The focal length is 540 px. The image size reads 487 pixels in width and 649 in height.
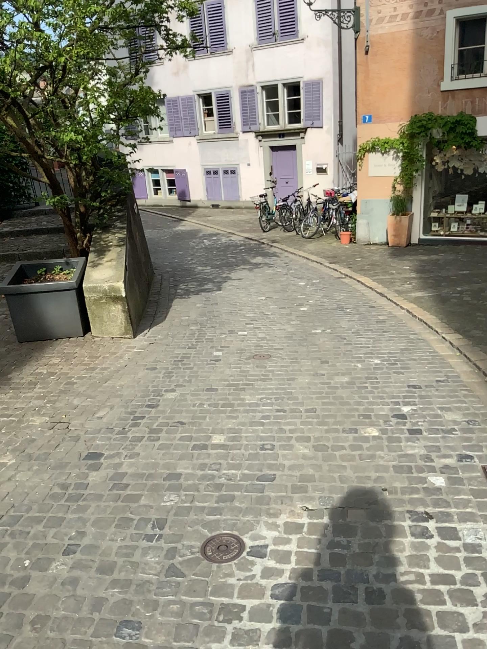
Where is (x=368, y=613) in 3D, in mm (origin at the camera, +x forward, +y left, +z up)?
(1876, -436, -1031)

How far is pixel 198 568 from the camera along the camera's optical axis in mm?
2174

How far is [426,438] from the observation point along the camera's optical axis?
306cm

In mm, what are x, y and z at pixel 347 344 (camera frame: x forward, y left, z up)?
(4867, -949, -248)

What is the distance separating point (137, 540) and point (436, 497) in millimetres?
1378

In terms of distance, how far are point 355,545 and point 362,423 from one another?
116cm

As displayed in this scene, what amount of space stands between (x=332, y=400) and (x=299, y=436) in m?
0.57

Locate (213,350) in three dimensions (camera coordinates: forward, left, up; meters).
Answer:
(4.95, 0.27, -0.30)

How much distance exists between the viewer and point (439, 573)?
6.66 ft

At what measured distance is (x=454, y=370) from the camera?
4086 millimetres

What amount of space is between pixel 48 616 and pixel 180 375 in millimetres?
2466

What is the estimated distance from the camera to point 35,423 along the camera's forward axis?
3.62 metres

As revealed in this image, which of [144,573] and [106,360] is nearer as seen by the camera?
[144,573]

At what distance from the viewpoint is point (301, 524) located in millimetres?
2387

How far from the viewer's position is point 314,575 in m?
2.08

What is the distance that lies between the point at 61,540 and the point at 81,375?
220 cm

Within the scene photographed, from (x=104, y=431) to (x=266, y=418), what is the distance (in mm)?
1042

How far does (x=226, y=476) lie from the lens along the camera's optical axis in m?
2.83

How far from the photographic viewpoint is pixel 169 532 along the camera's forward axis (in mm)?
2408
